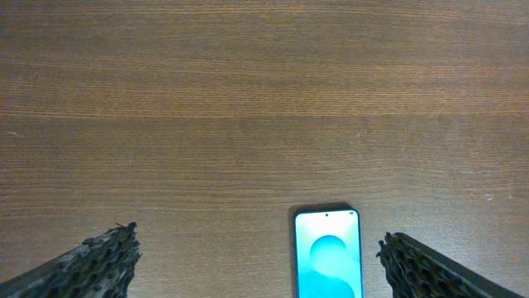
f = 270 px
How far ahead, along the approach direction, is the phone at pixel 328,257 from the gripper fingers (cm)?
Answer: 14.6 cm
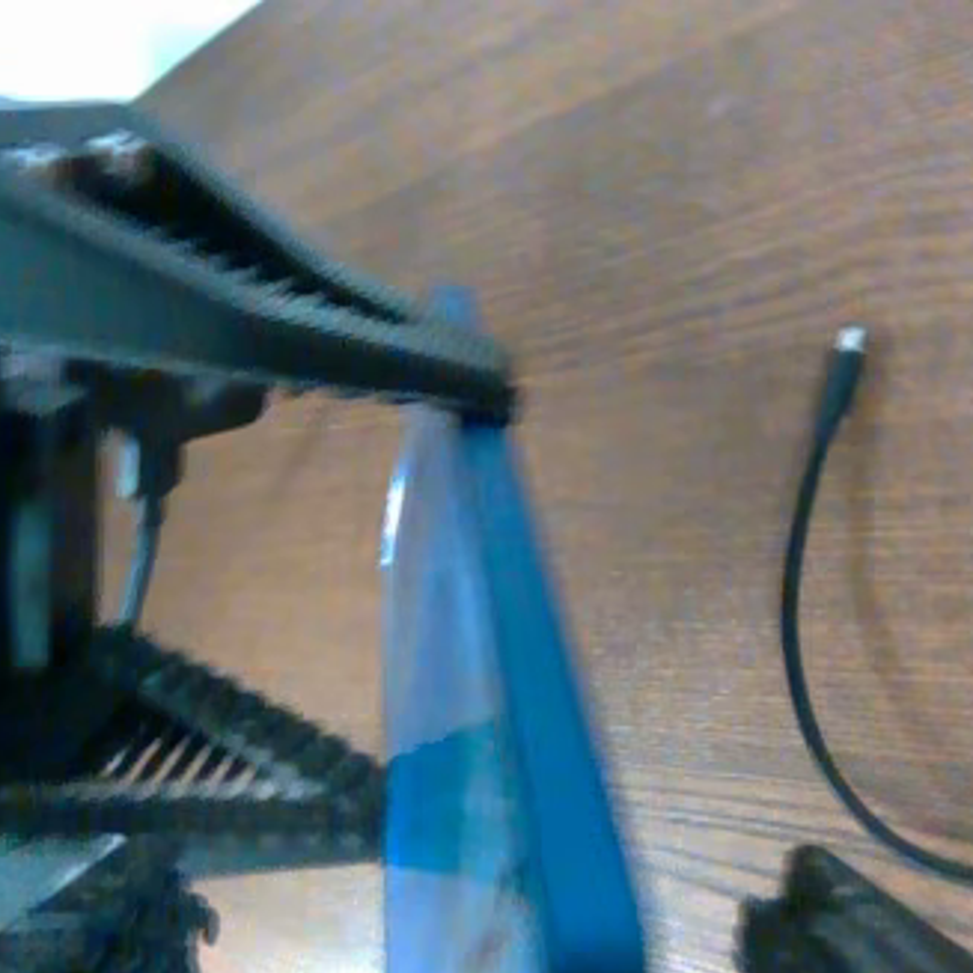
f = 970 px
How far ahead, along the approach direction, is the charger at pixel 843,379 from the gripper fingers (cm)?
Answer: 19.0 cm
